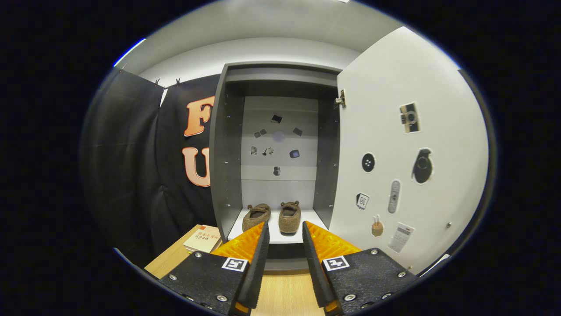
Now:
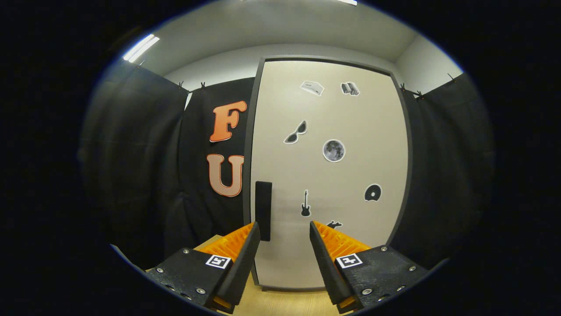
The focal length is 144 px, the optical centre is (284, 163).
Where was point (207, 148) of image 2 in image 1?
[182, 142]
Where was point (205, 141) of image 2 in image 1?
[180, 135]
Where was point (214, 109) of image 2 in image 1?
[188, 105]
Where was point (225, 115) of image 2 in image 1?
[198, 110]
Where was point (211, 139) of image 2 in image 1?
[185, 134]
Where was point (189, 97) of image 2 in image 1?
[164, 93]
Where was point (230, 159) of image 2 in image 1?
[203, 151]
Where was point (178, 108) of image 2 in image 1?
[154, 105]
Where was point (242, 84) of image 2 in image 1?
[214, 79]
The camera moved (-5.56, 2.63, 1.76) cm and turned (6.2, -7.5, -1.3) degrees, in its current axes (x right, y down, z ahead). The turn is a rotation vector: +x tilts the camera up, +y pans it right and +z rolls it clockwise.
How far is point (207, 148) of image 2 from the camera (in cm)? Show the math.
In image 1: (182, 142)
Lens distortion: too large to triangulate
Estimated depth ≈ 76.0 cm
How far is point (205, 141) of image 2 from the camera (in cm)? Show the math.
In image 1: (180, 135)
Lens distortion: too large to triangulate
Estimated depth ≈ 76.1 cm
